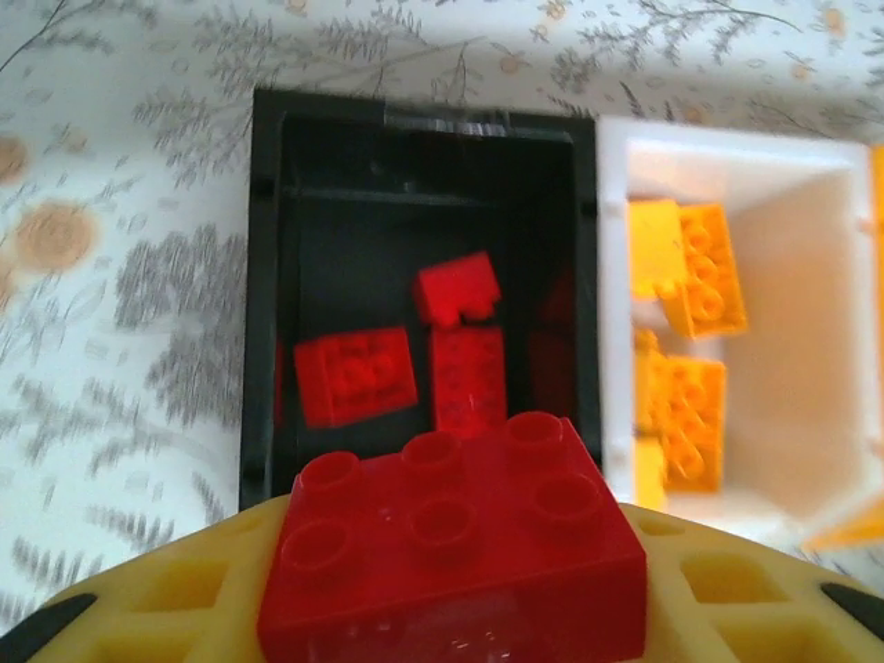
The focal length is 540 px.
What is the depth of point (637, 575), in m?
0.061
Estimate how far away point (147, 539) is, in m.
0.228
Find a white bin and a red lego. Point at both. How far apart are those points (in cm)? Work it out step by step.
White bin: at (803, 434), depth ≈ 23.7 cm
Red lego: at (354, 376), depth ≈ 22.5 cm
Difference in the image plane ≈ 19.9 cm
Depth difference = 23.7 - 22.5 = 1.2 cm
Total distance = √(difference in the image plane² + depth difference²) = √(19.9² + 1.2²) = 19.9 cm
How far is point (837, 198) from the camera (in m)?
0.222
